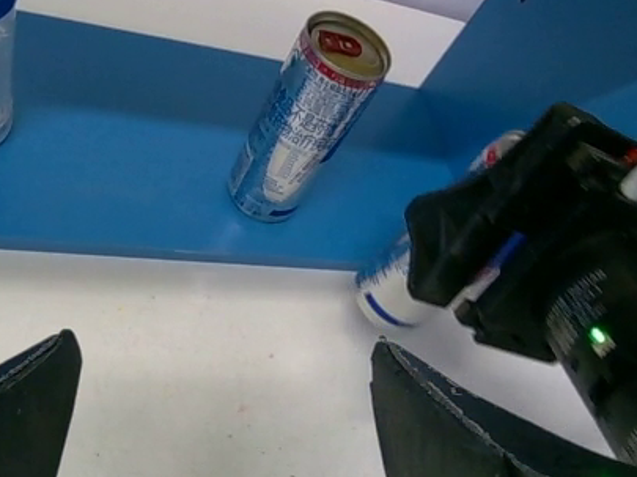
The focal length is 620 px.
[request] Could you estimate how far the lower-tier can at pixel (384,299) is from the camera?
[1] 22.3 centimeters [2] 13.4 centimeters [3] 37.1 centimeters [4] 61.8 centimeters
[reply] 3
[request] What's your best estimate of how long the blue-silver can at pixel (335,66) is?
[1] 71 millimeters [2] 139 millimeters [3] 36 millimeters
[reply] 2
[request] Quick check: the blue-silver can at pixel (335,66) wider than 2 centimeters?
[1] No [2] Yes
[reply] 2
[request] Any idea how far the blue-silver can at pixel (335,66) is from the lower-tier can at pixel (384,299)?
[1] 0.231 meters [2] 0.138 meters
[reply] 2
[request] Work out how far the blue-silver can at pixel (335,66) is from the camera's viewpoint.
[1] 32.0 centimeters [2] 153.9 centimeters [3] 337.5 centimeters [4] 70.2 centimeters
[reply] 1
